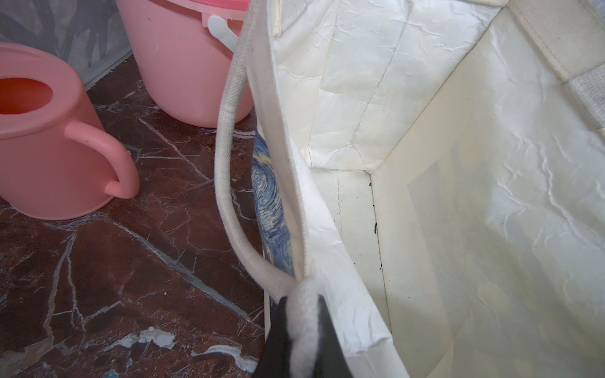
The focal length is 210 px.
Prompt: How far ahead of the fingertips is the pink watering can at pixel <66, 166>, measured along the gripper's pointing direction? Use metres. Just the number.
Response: 0.107

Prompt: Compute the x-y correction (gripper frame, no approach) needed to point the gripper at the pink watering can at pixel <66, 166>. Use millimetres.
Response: left: 202 and up: 22

